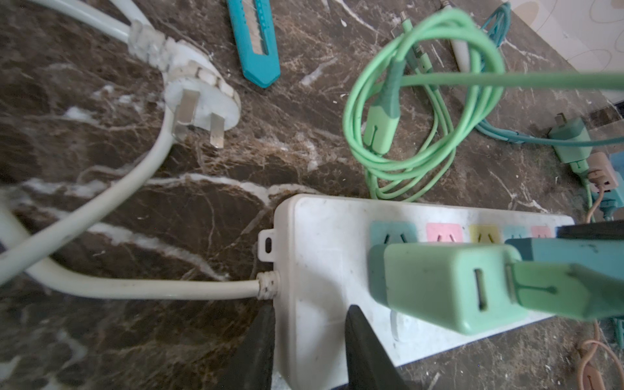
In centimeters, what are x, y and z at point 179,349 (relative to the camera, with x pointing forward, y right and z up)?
(9.7, -5.7, -6.4)

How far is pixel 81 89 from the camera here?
101 millimetres

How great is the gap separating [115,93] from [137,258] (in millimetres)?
75

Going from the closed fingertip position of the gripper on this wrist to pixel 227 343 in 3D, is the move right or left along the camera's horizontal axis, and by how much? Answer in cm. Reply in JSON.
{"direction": "left", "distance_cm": 3.8}

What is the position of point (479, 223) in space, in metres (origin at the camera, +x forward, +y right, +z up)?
(0.153, 0.120, -0.019)

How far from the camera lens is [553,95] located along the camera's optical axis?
0.35 meters

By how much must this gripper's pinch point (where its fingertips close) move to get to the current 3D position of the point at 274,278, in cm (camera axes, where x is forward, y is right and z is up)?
(0.7, -1.5, 1.5)

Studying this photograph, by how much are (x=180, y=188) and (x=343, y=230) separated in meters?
0.08

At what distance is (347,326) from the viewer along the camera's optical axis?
87mm

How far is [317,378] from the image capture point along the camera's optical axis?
0.291ft

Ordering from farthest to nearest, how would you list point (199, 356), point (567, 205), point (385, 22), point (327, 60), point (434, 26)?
point (567, 205) → point (385, 22) → point (327, 60) → point (199, 356) → point (434, 26)

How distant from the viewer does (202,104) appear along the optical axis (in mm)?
102

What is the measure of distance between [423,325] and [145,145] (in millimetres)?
166

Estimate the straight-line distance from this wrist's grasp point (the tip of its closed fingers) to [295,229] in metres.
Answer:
0.04

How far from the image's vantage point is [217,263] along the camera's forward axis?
0.11 m

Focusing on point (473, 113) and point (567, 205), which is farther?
point (567, 205)

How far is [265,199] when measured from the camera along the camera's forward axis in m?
0.13

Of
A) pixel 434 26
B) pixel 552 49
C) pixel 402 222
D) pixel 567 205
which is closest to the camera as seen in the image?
pixel 434 26

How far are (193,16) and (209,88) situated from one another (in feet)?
0.23

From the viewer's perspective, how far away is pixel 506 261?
7.9 centimetres

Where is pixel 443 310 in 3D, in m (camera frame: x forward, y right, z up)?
(0.072, 0.045, -0.036)

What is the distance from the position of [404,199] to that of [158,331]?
16.7 centimetres

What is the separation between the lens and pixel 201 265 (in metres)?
0.11

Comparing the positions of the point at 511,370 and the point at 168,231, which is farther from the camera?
the point at 511,370

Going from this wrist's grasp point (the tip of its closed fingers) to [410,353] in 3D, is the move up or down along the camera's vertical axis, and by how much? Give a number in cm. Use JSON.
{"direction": "down", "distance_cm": 2.3}

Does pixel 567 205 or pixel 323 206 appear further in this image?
pixel 567 205

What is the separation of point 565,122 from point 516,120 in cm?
10.1
